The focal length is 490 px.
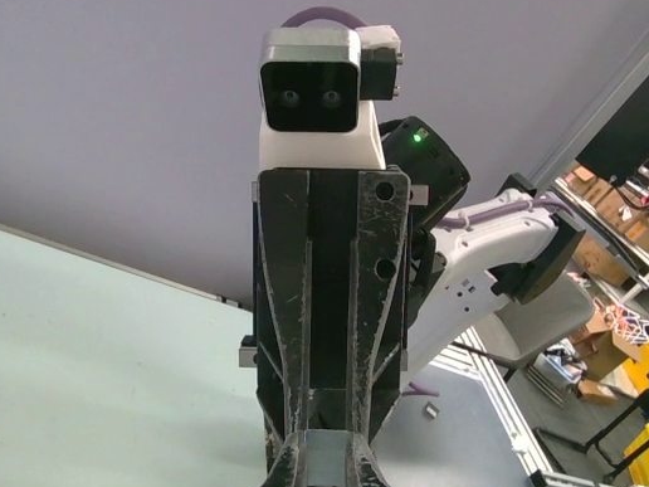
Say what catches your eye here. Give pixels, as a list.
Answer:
- block (340, 481)

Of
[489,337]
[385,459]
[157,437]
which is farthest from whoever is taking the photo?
[489,337]

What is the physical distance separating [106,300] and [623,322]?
11.452ft

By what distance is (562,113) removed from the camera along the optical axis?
75.6cm

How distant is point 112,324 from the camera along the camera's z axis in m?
0.529

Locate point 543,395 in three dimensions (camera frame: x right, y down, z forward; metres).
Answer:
(1.210, 0.838, 2.706)

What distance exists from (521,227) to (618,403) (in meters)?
3.303

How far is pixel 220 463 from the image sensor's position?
500 mm

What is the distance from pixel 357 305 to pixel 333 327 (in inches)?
0.70

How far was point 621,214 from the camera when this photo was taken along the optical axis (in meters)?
3.587

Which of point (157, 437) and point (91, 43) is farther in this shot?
point (91, 43)

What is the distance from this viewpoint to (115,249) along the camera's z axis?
2.415 feet

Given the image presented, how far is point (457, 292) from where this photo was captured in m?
0.528

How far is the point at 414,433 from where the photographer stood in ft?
2.340

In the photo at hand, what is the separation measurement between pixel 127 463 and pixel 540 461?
682 mm

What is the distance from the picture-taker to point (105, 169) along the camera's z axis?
2.163ft

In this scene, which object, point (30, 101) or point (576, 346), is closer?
point (30, 101)

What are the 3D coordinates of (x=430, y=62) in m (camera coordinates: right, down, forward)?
(0.146, -0.249, 0.664)
